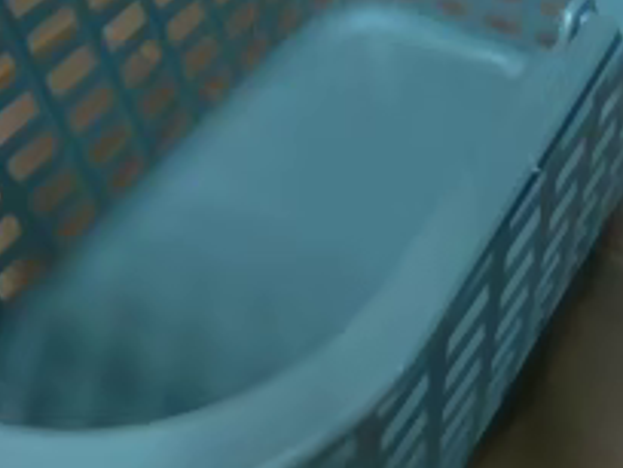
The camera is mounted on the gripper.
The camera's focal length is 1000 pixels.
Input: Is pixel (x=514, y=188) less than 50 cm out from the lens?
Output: Yes.
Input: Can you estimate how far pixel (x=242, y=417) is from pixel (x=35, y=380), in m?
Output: roughly 0.336 m
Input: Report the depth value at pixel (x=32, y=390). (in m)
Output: Pixel (x=32, y=390) sits about 0.504 m away.
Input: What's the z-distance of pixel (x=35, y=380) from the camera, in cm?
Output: Maybe 50.6 cm.
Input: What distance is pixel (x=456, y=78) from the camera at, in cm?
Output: That's 59.7 cm.
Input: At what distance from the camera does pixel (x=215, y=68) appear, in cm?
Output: That's 57.9 cm.
